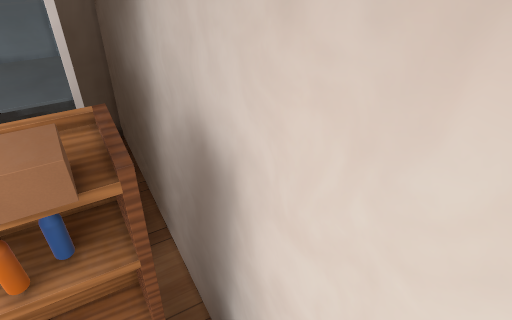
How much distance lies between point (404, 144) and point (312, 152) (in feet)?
0.922

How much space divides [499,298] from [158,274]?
274.5 centimetres

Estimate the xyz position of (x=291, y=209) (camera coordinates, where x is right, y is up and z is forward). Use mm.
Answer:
(107, -149, 1047)

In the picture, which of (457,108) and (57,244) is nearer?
(457,108)

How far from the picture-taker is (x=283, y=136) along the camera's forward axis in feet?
3.180

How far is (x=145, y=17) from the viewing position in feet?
6.202

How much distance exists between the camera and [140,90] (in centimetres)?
258.3

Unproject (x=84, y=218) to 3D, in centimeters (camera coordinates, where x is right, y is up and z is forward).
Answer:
(-70.1, -23.9, 142.1)

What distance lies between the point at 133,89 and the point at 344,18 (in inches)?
97.78

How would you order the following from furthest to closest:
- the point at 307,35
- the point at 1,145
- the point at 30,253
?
the point at 30,253 → the point at 1,145 → the point at 307,35

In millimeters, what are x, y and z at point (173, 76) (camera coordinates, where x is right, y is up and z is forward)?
(-412, 417, 1738)

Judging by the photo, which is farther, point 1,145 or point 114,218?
point 114,218

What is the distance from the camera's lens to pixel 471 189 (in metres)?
0.529

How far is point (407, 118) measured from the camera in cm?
59.4

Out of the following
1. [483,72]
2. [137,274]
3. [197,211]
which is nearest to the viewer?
[483,72]

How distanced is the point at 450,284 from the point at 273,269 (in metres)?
0.766

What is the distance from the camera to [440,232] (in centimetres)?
60.0

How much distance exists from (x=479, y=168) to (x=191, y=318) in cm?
257.1

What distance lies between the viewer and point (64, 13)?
330.5cm

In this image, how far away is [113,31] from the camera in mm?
2891

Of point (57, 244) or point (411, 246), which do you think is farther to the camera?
point (57, 244)

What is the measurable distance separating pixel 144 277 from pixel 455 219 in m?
1.167

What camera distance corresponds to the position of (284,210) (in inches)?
42.87
